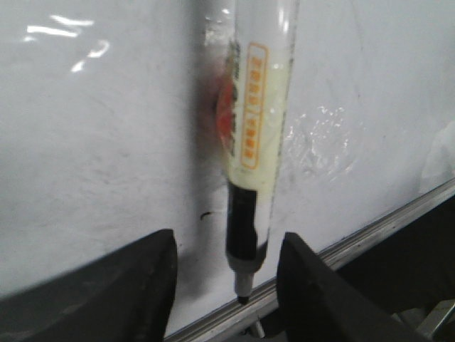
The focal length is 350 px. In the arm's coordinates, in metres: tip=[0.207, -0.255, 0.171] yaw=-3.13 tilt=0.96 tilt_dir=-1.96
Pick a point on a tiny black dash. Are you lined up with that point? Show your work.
Tiny black dash: at (206, 214)
Where the gripper would land, going straight down: (226, 256)
Gap right in the image ≈ -0.001 m
Gap up in the image ≈ 0.020 m
Image right, in the arm's axes = (cos(yaw), sin(yaw)) = (cos(-3.13), sin(-3.13)) = (-1.000, -0.012)
Image up, in the arm's axes = (-sin(yaw), cos(yaw)) = (0.012, -1.000)
Move = gap right · image right + gap up · image up = -0.001 · (-1.000, -0.012) + 0.020 · (0.012, -1.000) = (0.001, -0.020) m
New position = tip + move = (0.207, -0.255) + (0.001, -0.020) = (0.208, -0.275) m
Length of the move = √(0.001² + (-0.020)²) = 0.02002 m
Lined up (within 0.02 m)? 0.02002 ≥ 0.02, so no
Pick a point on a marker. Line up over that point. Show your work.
Marker: at (259, 107)
Where the gripper would land, going straight down: (226, 256)
Gap right in the image ≈ -0.019 m, after correcting for the viewing angle (in raw pixels, the point is right of the landing spot)
Gap up in the image ≈ 0.026 m
Image right, in the arm's axes = (cos(yaw), sin(yaw)) = (cos(-3.13), sin(-3.13)) = (-1.000, -0.012)
Image up, in the arm's axes = (-sin(yaw), cos(yaw)) = (0.012, -1.000)
Move = gap right · image right + gap up · image up = -0.019 · (-1.000, -0.012) + 0.026 · (0.012, -1.000) = (0.019, -0.026) m
New position = tip + move = (0.207, -0.255) + (0.019, -0.026) = (0.226, -0.281) m
Length of the move = √(0.019² + (-0.026)²) = 0.032 m
Already lined up (within 0.02 m)? 0.032 ≥ 0.02, so no
